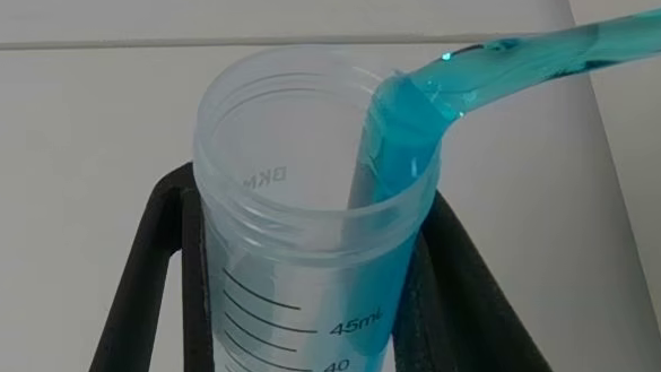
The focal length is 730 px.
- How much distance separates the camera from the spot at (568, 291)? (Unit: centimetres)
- About 36.4 centimetres.
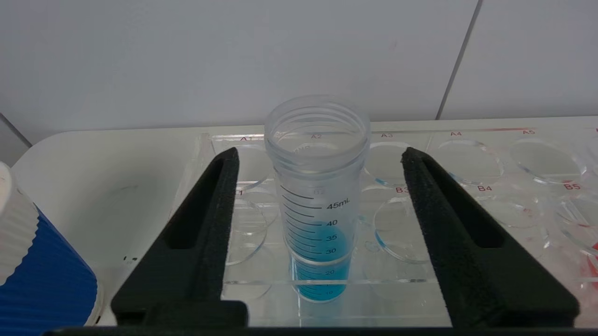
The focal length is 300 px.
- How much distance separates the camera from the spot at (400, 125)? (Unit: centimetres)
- About 28.2 centimetres.
